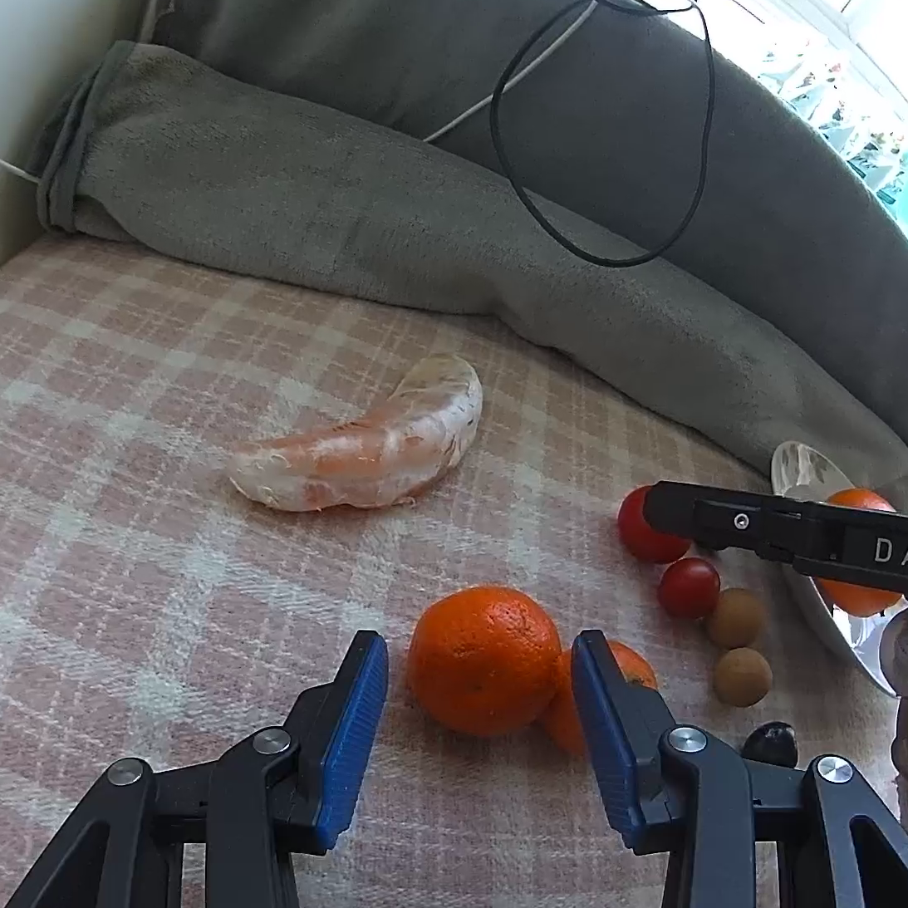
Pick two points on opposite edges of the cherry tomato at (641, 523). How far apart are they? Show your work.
True size ≈ 3.2 cm
Edges: (624, 499), (670, 562)
Size in the image = √((670 - 624)² + (562 - 499)²) = 78 px
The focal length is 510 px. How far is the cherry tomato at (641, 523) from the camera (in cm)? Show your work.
Distance = focal length × true size / size in the image = 510 × 3.2 / 78 = 20.9 cm
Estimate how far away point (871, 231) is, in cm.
21.5
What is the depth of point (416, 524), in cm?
17.1
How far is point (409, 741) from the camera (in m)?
0.128
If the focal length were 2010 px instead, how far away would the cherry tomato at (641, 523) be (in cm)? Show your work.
Distance = focal length × true size / size in the image = 2010 × 3.2 / 78 = 82.5 cm
